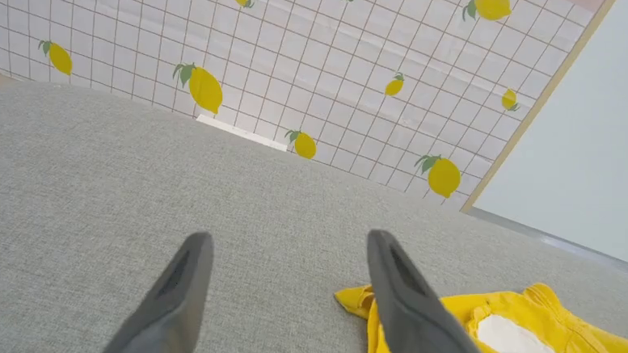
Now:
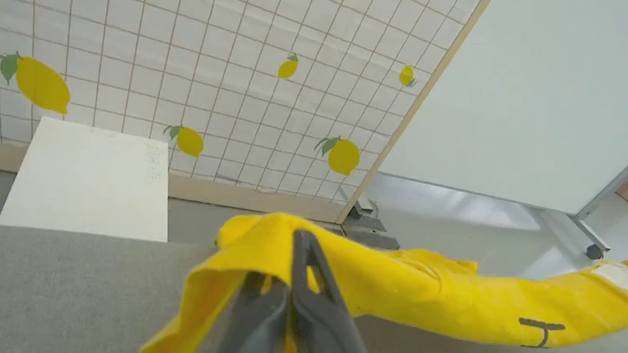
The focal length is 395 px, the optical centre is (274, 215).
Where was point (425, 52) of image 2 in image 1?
[528, 77]
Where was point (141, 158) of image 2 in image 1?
hidden
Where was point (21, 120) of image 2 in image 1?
[185, 115]
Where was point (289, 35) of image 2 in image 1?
[397, 58]
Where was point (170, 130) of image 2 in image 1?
[291, 134]
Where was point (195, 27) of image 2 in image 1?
[321, 48]
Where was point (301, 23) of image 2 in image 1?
[408, 48]
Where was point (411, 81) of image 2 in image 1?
[514, 106]
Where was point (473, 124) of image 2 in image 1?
[598, 173]
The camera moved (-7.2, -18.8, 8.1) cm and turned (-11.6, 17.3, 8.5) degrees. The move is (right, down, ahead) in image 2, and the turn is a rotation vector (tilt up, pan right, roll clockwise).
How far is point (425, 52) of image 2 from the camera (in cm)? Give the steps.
In image 1: (528, 77)
Lens distortion: small
Corrected for the turn = (528, 77) rotated by (11.6, -17.3, -8.5) degrees = (372, -23)
Disparity in y = -23 − 52 = -75 px
Pixels from centre = -23 − 215 = -238 px
Depth = (focal length × move down − pixels from centre × move ahead) / disparity = (395 × (-18.8) − (-238) × 8.1) / (-75) = (-7426 − (-1927.8)) / (-75) = -5498.2 / (-75) = 73.3 cm
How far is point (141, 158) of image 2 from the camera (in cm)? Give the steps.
In image 1: hidden, so can't triangulate
Estimated depth ≈ 70.4 cm
